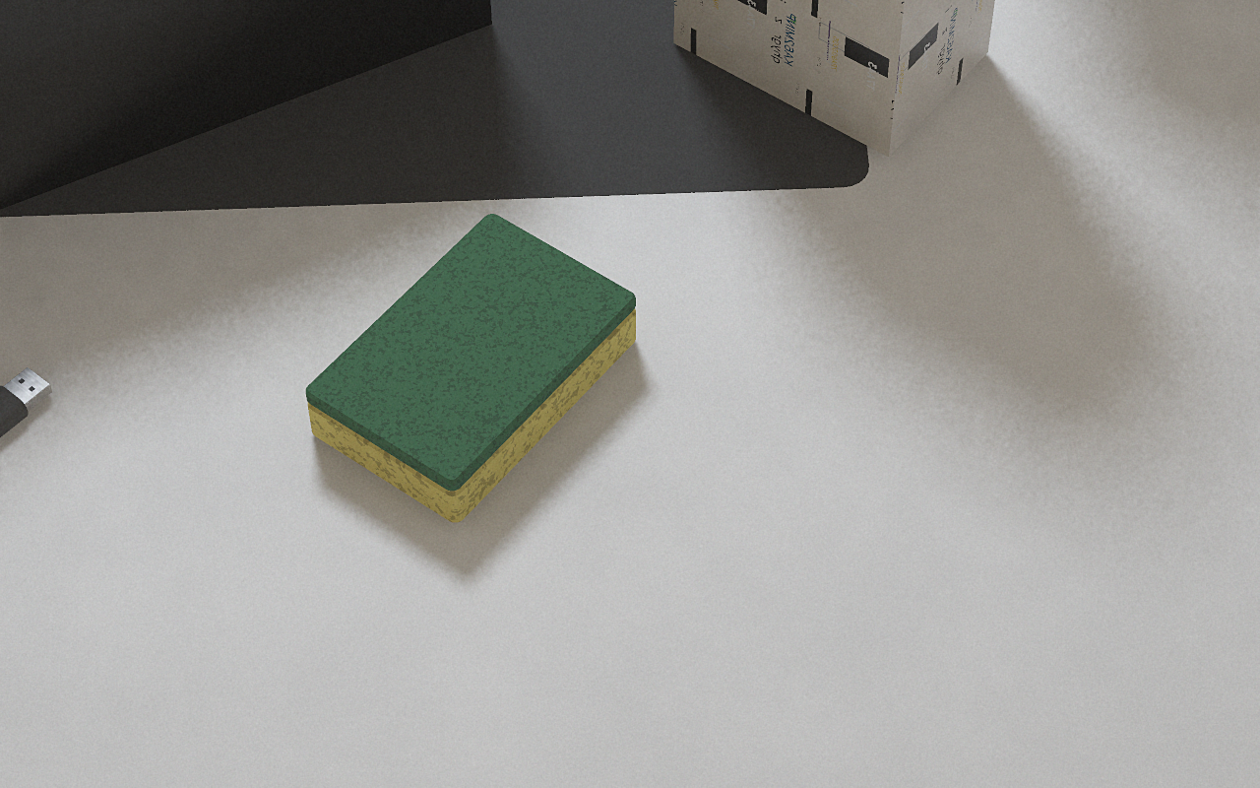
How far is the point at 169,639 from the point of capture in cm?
90.7

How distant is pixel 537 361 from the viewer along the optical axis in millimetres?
945

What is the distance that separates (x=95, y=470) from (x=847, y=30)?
0.309m

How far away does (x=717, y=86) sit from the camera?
41.70 inches

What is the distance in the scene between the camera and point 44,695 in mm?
894

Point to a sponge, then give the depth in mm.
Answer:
(472, 366), 944 mm

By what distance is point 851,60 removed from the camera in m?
1.011

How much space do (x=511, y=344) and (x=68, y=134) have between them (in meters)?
0.192

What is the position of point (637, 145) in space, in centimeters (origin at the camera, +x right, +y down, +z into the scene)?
(0.3, -9.3, 104.1)

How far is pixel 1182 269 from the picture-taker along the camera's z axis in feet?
3.286

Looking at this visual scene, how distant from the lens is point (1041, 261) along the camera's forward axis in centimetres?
100.4

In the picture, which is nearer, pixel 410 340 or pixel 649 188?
pixel 410 340

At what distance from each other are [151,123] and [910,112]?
282 mm

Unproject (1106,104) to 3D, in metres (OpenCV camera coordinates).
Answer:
(0.181, -0.110, 1.052)

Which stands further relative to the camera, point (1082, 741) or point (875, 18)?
point (875, 18)

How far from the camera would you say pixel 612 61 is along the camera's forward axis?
106.8 cm

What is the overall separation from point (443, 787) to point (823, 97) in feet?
1.031

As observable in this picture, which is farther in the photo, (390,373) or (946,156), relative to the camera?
(946,156)
